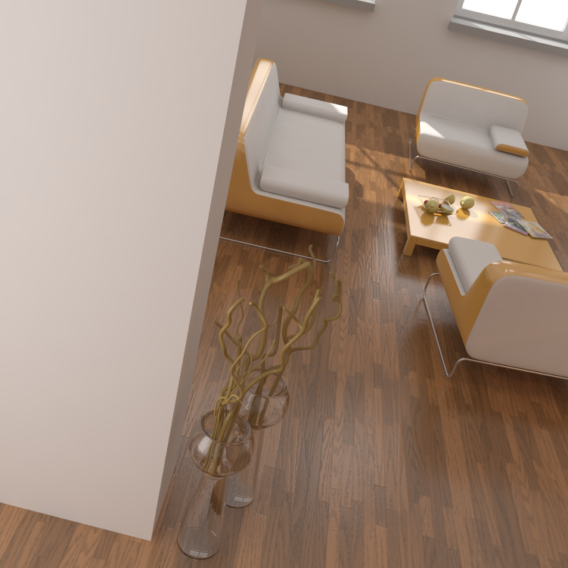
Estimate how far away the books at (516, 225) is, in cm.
478.3
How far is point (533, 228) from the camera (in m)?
4.759
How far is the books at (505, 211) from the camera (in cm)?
501.4
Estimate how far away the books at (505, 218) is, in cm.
487.0
